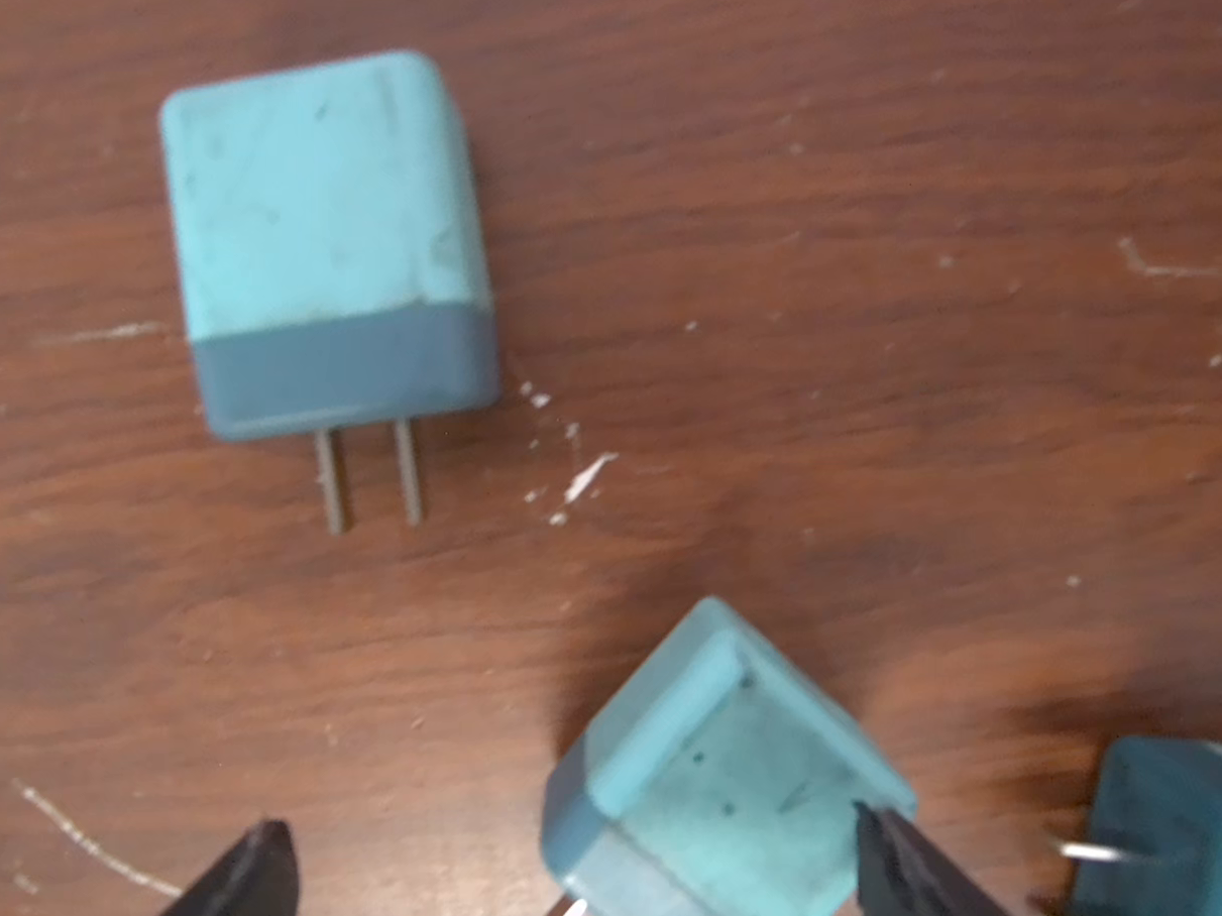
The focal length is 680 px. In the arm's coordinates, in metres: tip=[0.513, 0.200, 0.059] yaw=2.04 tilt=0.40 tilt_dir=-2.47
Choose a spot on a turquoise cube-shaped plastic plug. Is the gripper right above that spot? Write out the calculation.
Turquoise cube-shaped plastic plug: pixel (717, 808)
Spot straight below the gripper: (576, 833)
Error right in the picture ≈ 0.021 m
Error up in the picture ≈ 0.004 m
Picture right, in the arm's axes = (cos(yaw), sin(yaw)) = (cos(2.04), sin(2.04)) = (-0.452, 0.892)
Picture up, in the arm's axes = (-sin(yaw), cos(yaw)) = (-0.892, -0.452)
Move = error right × picture right + error up × picture up = 0.021 × (-0.452, 0.892) + 0.004 × (-0.892, -0.452) = (-0.013, 0.017) m
Goal = tip + move = (0.513, 0.200) + (-0.013, 0.017) = (0.500, 0.217) m
Length of the move = √((-0.013)² + 0.017²) = 0.021 m
Lined up (within 0.02 m)? 0.021 ≥ 0.02, so no
